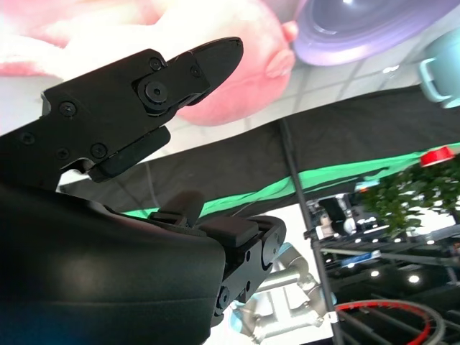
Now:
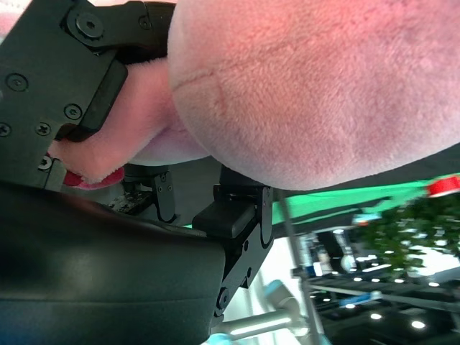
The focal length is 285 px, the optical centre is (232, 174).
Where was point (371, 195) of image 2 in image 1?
[370, 167]
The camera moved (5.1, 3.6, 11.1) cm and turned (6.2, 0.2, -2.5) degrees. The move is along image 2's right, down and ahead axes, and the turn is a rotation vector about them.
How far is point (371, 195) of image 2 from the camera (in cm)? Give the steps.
In image 1: (370, 167)
Lens distortion: small
Corrected for the turn = (370, 167) rotated by (-6.2, -0.2, 2.5) degrees = (369, 204)
Disparity in y = 204 − 195 = 9 px, too small to triangulate
Estimated depth ≈ 84.7 cm
